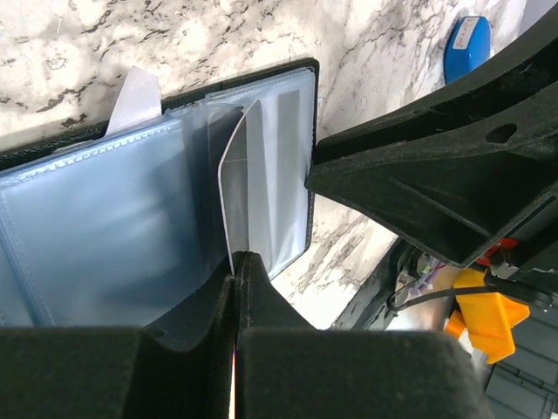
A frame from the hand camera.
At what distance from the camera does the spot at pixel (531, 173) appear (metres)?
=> 0.142 m.
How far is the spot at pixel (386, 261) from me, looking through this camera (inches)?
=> 14.2 in.
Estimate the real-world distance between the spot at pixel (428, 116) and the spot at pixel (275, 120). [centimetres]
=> 6.6 cm.
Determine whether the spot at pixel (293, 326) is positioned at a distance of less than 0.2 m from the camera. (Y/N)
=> Y.
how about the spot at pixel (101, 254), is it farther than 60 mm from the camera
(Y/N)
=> Y.
